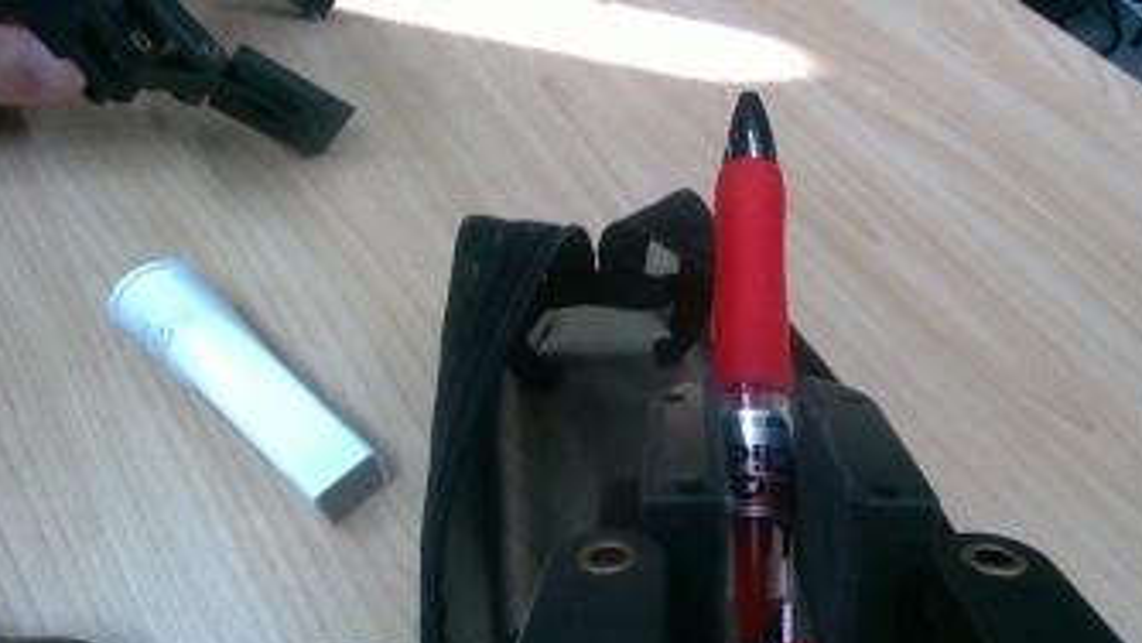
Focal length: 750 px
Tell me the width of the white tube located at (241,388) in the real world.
20 millimeters
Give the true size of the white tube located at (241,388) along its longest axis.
92 millimeters
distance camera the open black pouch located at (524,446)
214 millimeters
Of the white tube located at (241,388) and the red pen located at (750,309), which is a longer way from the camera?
The white tube
